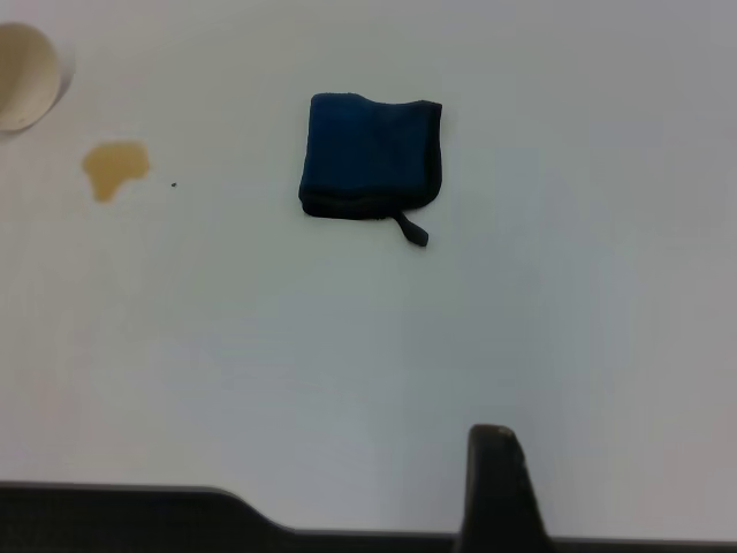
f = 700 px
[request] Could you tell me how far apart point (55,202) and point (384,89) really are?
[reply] 29.0 centimetres
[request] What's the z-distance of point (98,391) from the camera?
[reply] 48.9 centimetres
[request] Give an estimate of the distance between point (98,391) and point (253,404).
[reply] 10.9 centimetres
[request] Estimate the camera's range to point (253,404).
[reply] 48.2 centimetres
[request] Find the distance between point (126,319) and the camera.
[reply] 51.5 centimetres
